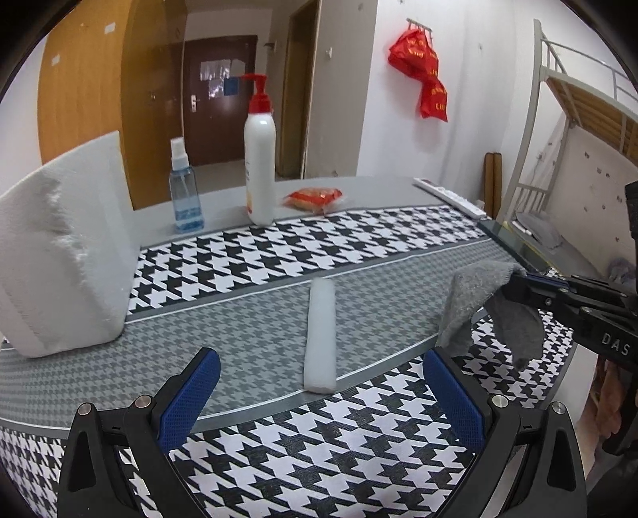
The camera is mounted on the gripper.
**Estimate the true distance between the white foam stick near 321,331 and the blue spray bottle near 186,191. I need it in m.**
0.244 m

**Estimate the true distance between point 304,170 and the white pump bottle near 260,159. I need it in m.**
1.969 m

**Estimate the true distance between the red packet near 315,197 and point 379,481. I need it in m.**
0.344 m

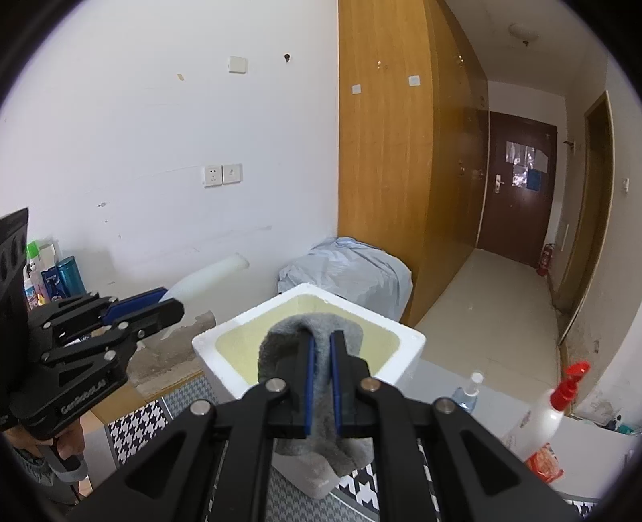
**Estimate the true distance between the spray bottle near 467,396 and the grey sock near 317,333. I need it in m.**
0.231 m

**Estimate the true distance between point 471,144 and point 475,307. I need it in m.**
1.416 m

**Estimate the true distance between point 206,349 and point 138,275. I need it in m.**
0.845 m

